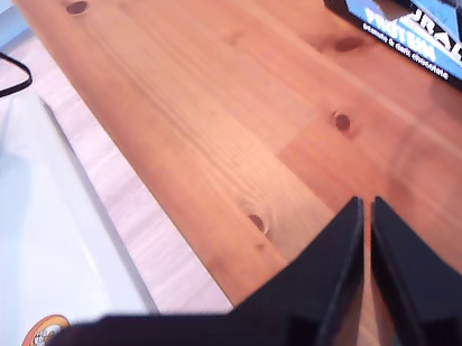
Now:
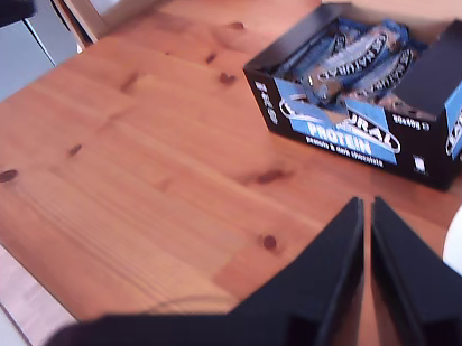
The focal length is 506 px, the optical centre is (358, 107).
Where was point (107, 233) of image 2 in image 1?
[172, 84]
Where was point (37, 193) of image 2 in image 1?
[106, 30]
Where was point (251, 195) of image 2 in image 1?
[326, 63]
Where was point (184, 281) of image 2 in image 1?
[247, 150]
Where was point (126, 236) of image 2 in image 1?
[191, 91]
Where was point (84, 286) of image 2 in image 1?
[147, 138]
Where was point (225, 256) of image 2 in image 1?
[293, 130]
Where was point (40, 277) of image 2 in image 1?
[105, 121]
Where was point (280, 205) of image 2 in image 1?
[358, 80]
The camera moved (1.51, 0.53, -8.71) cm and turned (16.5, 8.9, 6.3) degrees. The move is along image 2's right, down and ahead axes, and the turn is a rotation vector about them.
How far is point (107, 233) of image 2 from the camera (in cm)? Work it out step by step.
In image 1: (172, 84)
Lens distortion: small
Without the rotation = (172, 84) rotated by (-16.5, -8.9, -6.3) degrees = (74, 264)
Parallax in x = 74 - 107 = -33 px
Pixels from centre = 74 - 358 = -284 px
Depth = (focal length * move right - pixels from centre * move ahead) / parallax = (506 * 1.51 - (-284) * (-8.71)) / (-33) = (764.06 - 2473.64) / (-33) = -1709.58 / (-33) = 51.8 cm
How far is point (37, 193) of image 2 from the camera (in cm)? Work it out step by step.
In image 1: (106, 30)
Lens distortion: small
Without the rotation = (106, 30) rotated by (-16.5, -8.9, -6.3) degrees = (-3, 212)
Parallax in x = -3 - 37 = -40 px
Pixels from centre = -3 - 358 = -361 px
Depth = (focal length * move right - pixels from centre * move ahead) / parallax = (506 * 1.51 - (-361) * (-8.71)) / (-40) = (764.06 - 3144.31) / (-40) = -2380.25 / (-40) = 59.5 cm
